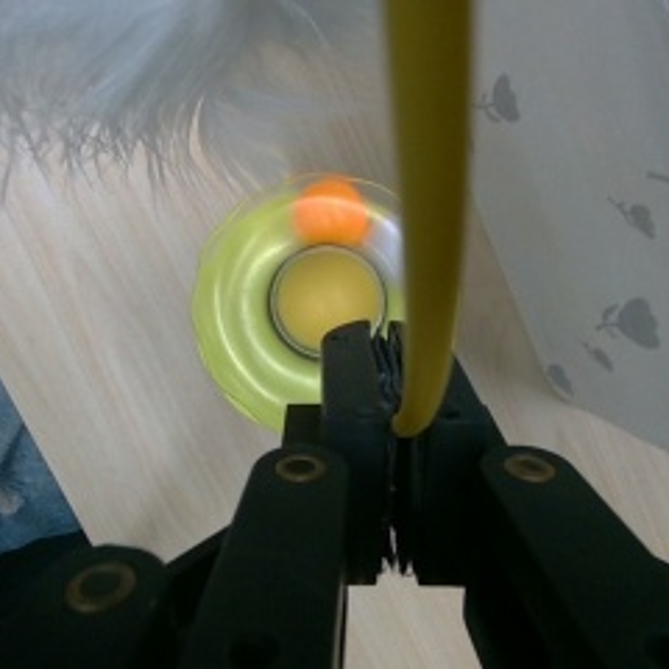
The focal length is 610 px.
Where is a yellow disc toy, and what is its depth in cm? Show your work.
Location: (294, 313)
Edge pixels: (277, 324), (369, 263)
Apparent size = sqrt((369 - 277)^2 + (324 - 263)^2) = 110 px
True size ≈ 3.2 cm
Distance from the camera = focal length * true size / apparent size = 610 * 3.2 / 110 = 17.7 cm
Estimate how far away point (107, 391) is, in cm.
31.7
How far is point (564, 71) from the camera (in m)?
0.189
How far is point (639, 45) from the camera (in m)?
0.155
